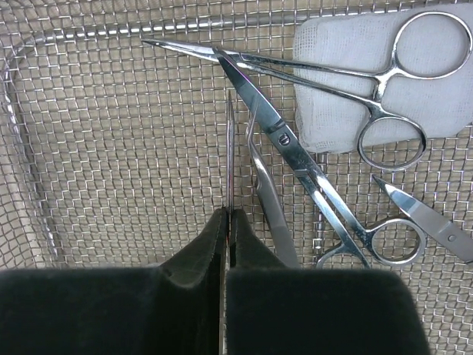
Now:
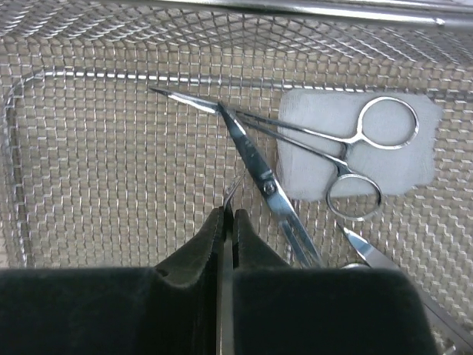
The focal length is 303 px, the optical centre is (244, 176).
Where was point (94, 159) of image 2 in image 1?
[100, 128]
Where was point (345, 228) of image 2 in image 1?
[383, 182]
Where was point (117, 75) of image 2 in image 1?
[108, 32]
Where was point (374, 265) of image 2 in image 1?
[421, 223]
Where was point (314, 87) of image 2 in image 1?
[334, 13]
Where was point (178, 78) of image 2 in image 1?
[175, 26]
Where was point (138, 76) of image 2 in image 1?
[130, 30]
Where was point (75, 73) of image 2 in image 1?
[65, 35]
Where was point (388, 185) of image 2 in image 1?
[435, 126]
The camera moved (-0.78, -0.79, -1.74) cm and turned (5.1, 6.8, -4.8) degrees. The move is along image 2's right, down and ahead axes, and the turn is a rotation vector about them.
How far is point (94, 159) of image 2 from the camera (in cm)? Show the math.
Match in image 1: (100, 128)
Lens distortion: small
Without the rotation = (100, 128) rotated by (-5.1, -6.8, 4.8) degrees = (59, 139)
Disparity in x = 59 - 94 = -35 px
Pixels from centre = 59 - 244 = -185 px
Depth = (focal length * move right - pixels from centre * move ahead) / disparity = (303 * (-0.78) - (-185) * (-1.74)) / (-35) = (-236.34 - 321.9) / (-35) = -558.24 / (-35) = 15.9 cm
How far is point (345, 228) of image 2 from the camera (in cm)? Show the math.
Match in image 1: (383, 182)
Lens distortion: small
Without the rotation = (383, 182) rotated by (-5.1, -6.8, 4.8) degrees = (340, 218)
Disparity in y = 218 - 228 = -10 px
Pixels from centre = 218 - 176 = 42 px
Depth = (focal length * move down - pixels from centre * move ahead) / disparity = (303 * (-0.79) - 42 * (-1.74)) / (-10) = (-239.37 - (-73.08)) / (-10) = -166.29 / (-10) = 16.6 cm
